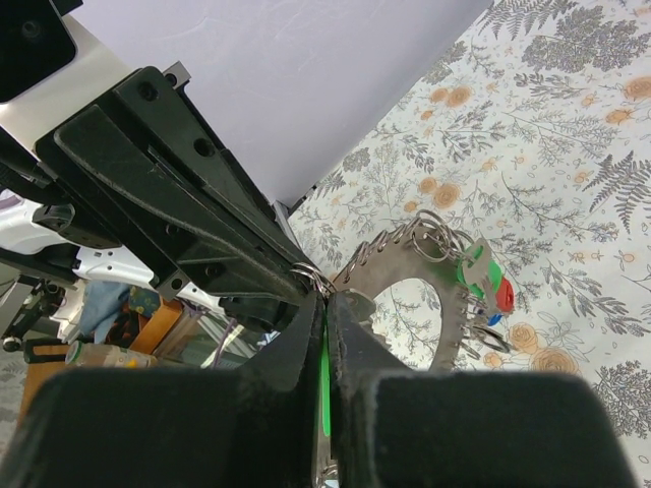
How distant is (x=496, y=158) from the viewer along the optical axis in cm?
52.2

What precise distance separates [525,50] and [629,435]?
50.6cm

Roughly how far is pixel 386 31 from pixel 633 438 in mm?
677

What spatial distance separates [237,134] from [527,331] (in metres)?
0.572

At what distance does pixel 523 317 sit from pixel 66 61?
42.8 centimetres

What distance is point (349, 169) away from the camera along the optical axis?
72.1 cm

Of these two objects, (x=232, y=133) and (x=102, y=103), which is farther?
(x=232, y=133)

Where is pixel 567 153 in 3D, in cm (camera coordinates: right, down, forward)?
(27.7, -11.2, 46.0)

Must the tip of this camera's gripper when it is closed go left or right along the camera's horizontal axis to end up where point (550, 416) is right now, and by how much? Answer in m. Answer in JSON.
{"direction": "right", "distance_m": 0.018}

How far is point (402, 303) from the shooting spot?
1.712 ft

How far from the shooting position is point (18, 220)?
1.185 ft

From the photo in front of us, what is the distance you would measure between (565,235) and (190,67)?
58.8 cm

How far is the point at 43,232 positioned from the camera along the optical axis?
1.265 feet

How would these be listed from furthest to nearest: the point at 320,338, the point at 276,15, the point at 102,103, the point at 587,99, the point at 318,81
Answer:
the point at 318,81 > the point at 276,15 > the point at 587,99 > the point at 102,103 > the point at 320,338

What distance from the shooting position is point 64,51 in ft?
0.547

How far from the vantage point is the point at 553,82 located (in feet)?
1.683

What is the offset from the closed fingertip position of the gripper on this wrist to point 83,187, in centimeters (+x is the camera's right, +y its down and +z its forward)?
(-10.6, -4.5, 2.2)

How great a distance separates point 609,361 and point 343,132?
59.9cm

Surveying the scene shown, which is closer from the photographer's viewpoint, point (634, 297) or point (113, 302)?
point (634, 297)

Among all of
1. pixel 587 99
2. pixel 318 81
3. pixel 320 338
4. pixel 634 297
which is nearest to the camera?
pixel 320 338

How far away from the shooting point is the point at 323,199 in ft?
2.404

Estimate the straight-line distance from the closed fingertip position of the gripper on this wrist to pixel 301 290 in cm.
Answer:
1.4

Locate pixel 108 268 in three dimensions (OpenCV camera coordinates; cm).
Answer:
(-27.4, 2.5, 49.1)

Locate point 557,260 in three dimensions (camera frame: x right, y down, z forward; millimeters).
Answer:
(240, 13, 415)

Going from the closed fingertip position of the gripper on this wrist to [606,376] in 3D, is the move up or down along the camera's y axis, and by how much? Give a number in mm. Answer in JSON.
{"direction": "down", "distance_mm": 94}

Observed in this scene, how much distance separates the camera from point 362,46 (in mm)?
704

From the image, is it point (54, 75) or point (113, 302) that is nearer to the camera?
point (54, 75)
